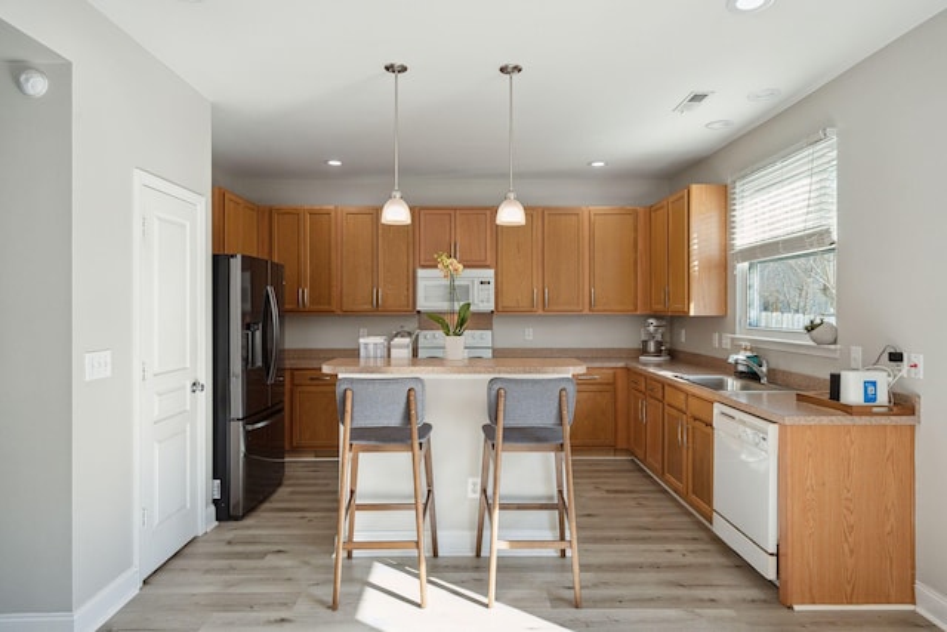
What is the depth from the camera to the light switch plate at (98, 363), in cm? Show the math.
Edge pixels: (98, 350), (98, 379)
True span across the view: about 12.5 cm
Span in pixels = 379 - 350 = 29 px
Focal length: about 570 px
Distance from the camera = focal length * true span / span in pixels = 570 * 12.5 / 29 = 245.7 cm
